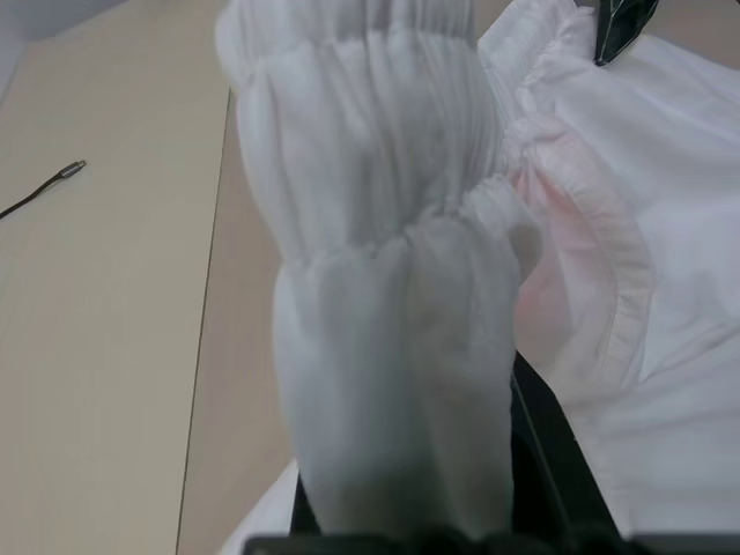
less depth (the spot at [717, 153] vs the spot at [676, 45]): the spot at [717, 153]
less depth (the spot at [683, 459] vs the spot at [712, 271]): the spot at [683, 459]
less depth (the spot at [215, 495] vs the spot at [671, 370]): the spot at [671, 370]
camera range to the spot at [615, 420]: 18.3 centimetres
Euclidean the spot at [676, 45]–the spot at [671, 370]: 19.7 centimetres
